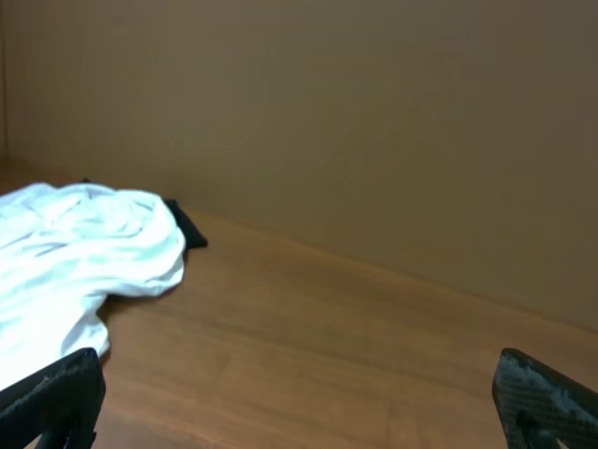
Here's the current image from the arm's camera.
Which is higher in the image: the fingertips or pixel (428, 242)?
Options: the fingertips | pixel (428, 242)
pixel (428, 242)
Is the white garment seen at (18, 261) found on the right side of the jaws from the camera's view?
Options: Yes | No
No
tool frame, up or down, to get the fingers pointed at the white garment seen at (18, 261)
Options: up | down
down
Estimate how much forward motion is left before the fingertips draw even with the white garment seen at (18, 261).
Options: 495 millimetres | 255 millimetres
255 millimetres
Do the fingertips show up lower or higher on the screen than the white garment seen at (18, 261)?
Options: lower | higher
lower
